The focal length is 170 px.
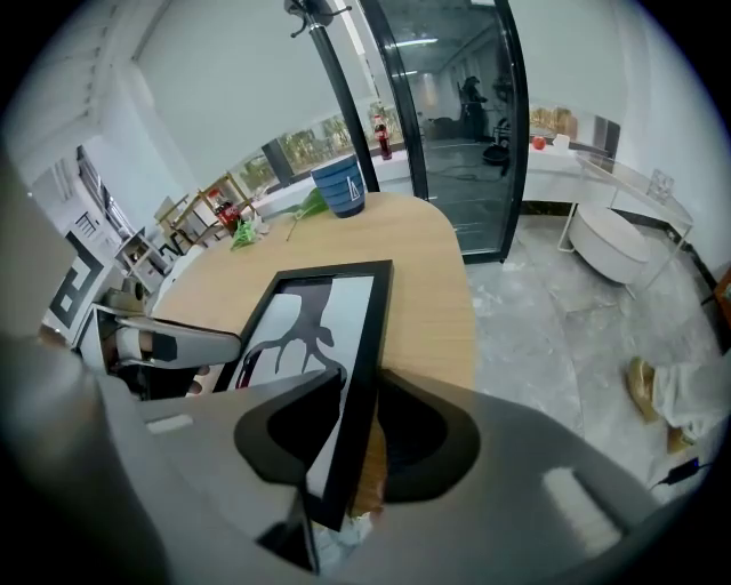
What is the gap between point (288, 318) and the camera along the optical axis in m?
0.158

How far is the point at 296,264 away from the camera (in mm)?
231

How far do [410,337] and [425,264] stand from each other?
0.247ft

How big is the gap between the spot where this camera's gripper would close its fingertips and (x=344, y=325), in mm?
38

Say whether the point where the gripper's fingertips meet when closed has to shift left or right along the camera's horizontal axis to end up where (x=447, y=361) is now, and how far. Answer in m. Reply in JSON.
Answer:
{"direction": "right", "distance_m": 0.062}

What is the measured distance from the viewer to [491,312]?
511mm

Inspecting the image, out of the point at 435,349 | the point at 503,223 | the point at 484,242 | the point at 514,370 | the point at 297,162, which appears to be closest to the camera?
the point at 435,349

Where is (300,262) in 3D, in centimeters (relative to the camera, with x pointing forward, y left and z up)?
(23.1, 8.5, 2.8)

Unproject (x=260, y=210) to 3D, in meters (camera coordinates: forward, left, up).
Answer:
(1.085, 0.723, 0.515)

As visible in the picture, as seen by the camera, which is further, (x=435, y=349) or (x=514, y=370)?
(x=514, y=370)

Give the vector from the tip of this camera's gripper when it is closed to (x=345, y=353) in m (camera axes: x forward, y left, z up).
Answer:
(0.018, 0.006, 0.000)

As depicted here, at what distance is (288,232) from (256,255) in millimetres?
77

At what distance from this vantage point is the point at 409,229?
0.207m

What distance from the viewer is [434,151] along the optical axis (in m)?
0.393

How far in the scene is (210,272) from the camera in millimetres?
353

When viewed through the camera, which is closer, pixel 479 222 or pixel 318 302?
pixel 318 302

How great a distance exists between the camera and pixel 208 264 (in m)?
0.403

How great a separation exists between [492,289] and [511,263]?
179 mm

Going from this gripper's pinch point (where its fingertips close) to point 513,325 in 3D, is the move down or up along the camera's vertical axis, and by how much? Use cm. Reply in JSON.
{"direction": "down", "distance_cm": 8.7}

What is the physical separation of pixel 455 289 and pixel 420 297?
3.0cm

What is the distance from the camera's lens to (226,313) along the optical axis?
8.30 inches

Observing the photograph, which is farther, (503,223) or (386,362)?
(503,223)

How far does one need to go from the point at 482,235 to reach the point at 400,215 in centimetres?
51.9

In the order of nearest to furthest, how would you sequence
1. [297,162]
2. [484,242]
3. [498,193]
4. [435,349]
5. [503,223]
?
[435,349]
[498,193]
[503,223]
[484,242]
[297,162]

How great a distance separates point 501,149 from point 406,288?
1.812 feet

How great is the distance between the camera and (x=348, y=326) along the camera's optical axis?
137 millimetres

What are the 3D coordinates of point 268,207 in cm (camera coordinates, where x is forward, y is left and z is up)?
(105.7, 64.3, 52.1)
